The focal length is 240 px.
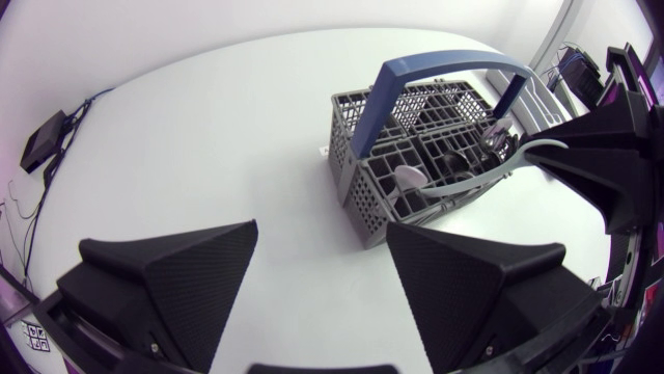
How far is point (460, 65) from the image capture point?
0.133 meters

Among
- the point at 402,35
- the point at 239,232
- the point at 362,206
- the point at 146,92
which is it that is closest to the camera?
the point at 239,232

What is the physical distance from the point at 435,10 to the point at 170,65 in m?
0.798

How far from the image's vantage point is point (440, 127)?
22.5cm

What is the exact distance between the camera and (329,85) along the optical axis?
0.424m

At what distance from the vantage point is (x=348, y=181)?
24.2 centimetres

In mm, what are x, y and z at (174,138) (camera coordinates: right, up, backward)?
(-254, 53, -346)

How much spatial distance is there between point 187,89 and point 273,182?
295 millimetres

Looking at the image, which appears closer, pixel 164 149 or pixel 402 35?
pixel 164 149

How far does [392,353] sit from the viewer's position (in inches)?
8.22

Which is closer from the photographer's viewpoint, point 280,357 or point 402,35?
point 280,357

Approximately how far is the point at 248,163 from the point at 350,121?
0.570 ft

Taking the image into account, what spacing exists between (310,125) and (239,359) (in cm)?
35.2

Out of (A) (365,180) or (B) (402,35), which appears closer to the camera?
(A) (365,180)

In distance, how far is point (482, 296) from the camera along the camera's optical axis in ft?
0.138

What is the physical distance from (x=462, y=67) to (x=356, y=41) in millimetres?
461

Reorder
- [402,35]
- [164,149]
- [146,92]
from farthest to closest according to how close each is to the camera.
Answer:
[402,35] → [146,92] → [164,149]

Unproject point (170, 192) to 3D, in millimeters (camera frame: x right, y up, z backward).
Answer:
(-226, -35, -297)

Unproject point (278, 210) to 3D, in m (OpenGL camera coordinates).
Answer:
(-0.056, -0.053, -0.298)

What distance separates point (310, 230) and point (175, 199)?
201 millimetres

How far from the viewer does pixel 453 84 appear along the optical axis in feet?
0.899

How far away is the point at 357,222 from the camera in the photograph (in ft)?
0.886

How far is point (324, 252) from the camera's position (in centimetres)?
27.3
